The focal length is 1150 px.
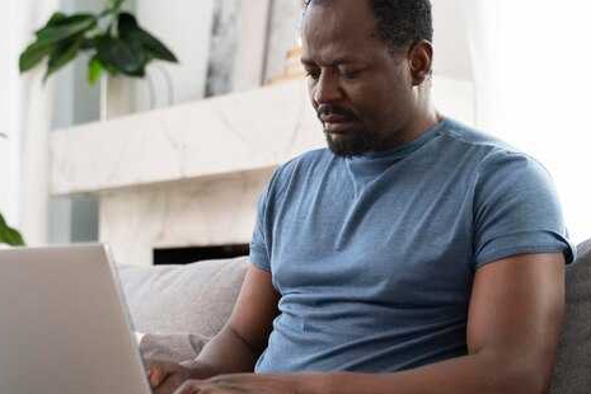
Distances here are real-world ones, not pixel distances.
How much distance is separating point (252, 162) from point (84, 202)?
1.37 m

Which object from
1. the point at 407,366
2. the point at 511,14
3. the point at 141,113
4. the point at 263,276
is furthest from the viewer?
the point at 141,113

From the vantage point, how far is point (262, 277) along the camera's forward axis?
1851mm

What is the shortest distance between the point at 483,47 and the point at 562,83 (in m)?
0.28

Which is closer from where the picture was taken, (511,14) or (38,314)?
(38,314)

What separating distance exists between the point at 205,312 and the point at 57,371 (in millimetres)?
894

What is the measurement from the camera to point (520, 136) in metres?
3.08

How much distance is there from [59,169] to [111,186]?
32 cm

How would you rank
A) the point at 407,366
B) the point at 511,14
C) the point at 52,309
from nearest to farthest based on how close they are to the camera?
the point at 52,309, the point at 407,366, the point at 511,14

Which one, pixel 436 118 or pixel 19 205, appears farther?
pixel 19 205

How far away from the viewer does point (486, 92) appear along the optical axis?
10.5 ft

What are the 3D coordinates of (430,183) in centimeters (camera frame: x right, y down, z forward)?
(19, -2, 160)

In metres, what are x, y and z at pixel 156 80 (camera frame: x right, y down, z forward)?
(-0.54, -0.46, 4.53)

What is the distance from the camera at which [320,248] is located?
5.50 feet

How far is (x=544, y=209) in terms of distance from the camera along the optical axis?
1.46m

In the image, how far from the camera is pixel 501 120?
3142 millimetres

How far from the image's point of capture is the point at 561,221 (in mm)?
1472

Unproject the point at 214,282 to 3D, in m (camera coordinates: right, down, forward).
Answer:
(-0.15, 0.16, 2.18)

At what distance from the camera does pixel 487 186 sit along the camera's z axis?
4.97 feet

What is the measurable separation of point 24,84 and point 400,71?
2890 mm

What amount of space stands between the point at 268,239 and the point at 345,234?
0.73 ft

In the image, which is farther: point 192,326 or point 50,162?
point 50,162

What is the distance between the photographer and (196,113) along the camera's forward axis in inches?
148
